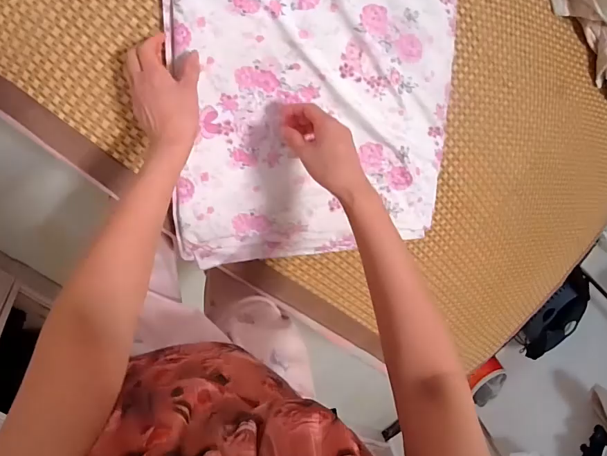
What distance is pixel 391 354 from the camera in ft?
1.304

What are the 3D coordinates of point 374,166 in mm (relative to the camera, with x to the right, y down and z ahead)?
(105, -87, 613)

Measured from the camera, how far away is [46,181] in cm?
95.7

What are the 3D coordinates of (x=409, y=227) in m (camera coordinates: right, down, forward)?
(0.171, 0.001, 0.669)

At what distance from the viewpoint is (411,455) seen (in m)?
0.333

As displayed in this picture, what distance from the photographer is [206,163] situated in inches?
21.26

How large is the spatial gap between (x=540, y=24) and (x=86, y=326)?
0.791m

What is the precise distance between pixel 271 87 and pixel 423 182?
28.1 cm

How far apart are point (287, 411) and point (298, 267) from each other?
380 millimetres

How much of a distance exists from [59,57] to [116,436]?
0.439 m

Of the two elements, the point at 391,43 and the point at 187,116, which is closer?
the point at 187,116

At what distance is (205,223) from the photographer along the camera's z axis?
568 mm

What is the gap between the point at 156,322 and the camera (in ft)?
1.732

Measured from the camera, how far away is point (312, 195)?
1.991 ft

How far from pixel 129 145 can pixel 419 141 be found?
1.365 feet

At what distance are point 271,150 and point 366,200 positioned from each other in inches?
7.44

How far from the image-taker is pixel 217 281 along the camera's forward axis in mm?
757

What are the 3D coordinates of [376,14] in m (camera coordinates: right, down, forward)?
(0.106, -0.271, 0.502)

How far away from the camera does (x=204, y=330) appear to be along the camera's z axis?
0.544 metres
